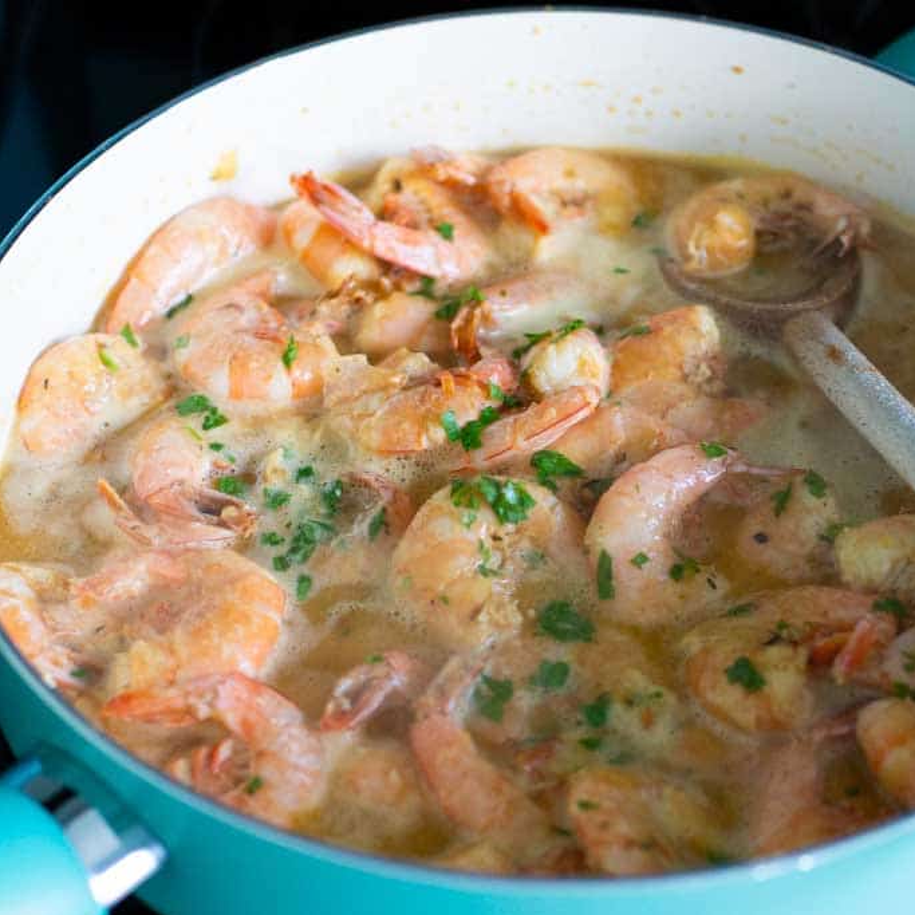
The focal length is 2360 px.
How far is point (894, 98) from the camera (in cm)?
68.1
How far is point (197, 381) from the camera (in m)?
0.646
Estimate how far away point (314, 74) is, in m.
0.691
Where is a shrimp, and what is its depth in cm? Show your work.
Location: (249, 748)
Opposite edges: (127, 691), (322, 789)
Size in the image = sqrt((322 - 127)^2 + (789 - 691)^2) = 218 px
Actual size ≈ 5.0 cm
Depth = focal length * actual size / size in the image = 2360 * 5.0 / 218 = 54.1 cm
